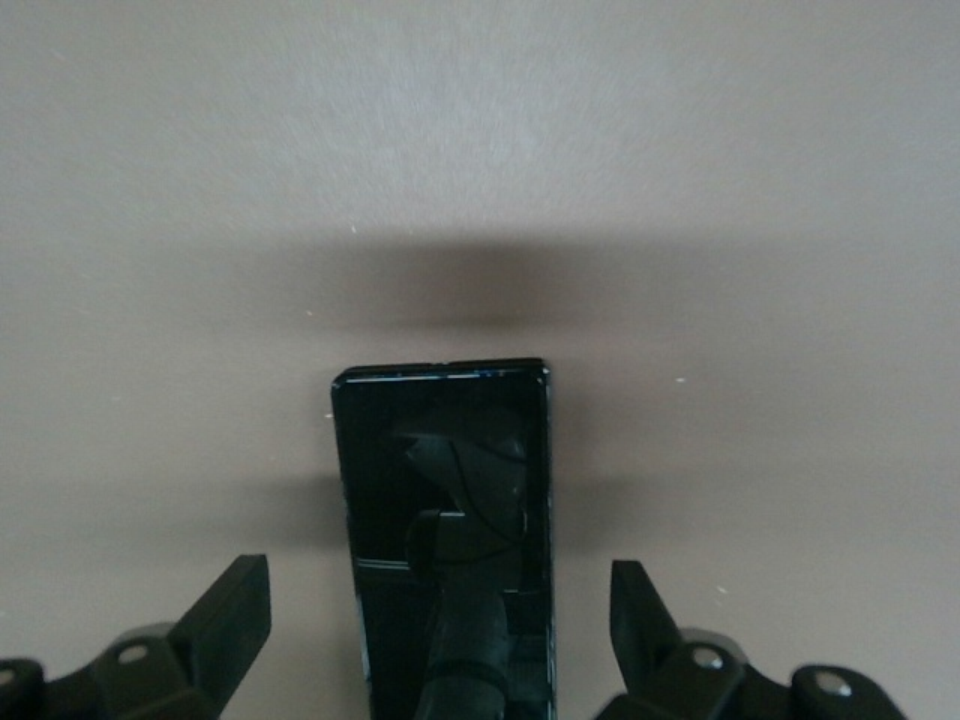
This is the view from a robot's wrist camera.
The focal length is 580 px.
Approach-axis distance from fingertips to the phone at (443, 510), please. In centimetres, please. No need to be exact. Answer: 3
